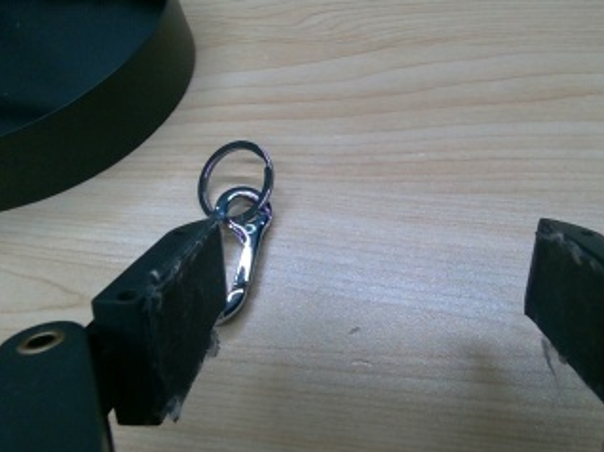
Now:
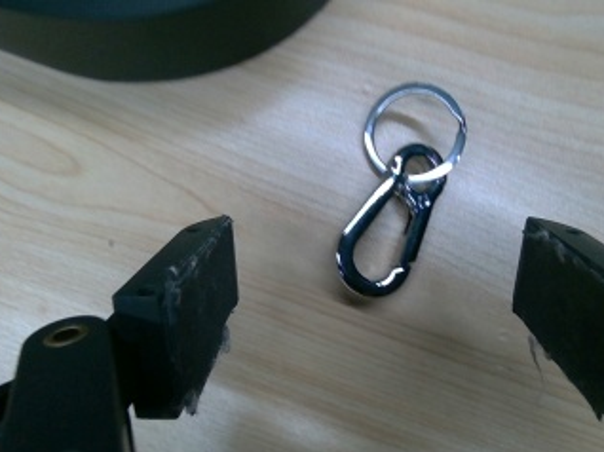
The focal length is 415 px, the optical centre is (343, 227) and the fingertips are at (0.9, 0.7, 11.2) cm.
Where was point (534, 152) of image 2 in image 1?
[352, 173]
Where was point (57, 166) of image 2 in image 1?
out of view
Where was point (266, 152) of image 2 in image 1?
[118, 233]
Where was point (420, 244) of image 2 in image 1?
[255, 267]
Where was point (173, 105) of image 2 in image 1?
[38, 218]
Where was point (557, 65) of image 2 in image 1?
[359, 110]
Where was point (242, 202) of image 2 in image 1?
[95, 277]
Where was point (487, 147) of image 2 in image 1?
[309, 180]
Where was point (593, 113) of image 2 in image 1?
[397, 133]
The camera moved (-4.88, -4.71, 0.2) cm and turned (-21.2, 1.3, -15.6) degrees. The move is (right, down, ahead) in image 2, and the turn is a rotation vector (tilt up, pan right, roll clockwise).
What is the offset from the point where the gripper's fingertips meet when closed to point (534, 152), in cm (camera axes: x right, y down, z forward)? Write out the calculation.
In image 1: (352, 173)
Lens distortion: small
Without the rotation = (352, 173) rotated by (21.2, -1.3, 15.6) degrees = (382, 7)
Shift in x = 382 - 534 = -152 px
Pixels from centre = 382 - 343 = 39 px
Depth = (focal length * move right - pixels from centre * move ahead) / shift = (415 * (-4.88) - 39 * 0.2) / (-152) = (-2025.2 - 7.8) / (-152) = -2033 / (-152) = 13.4 cm
Right of the camera = (x - centre x) * depth / focal length = (534 - 343) * 13.4 / 415 = 6.2 cm
Down from the camera = (y - centre y) * depth / focal length = (152 - 227) * 13.4 / 415 = -2.4 cm
Offset = (right, down, depth) - fingertips = (6.2, -2.4, 13.4) - (0.9, 0.7, 11.2) = (5.3, -3.1, 2.2) cm
Would the fingertips close on that exact spot? no
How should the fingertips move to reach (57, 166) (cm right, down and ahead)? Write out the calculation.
In image 1: out of view, so can't triangulate
Depth by eye ≈ 12.1 cm
Right of the camera = (x - centre x) * depth / focal length = (57 - 343) * 12.1 / 415 = -8.3 cm
Down from the camera = (y - centre y) * depth / focal length = (166 - 227) * 12.1 / 415 = -1.8 cm
Offset = (right, down, depth) - fingertips = (-8.3, -1.8, 12.1) - (0.9, 0.7, 11.2) = (-9.2, -2.5, 0.9) cm
Would the fingertips close on that exact spot? no
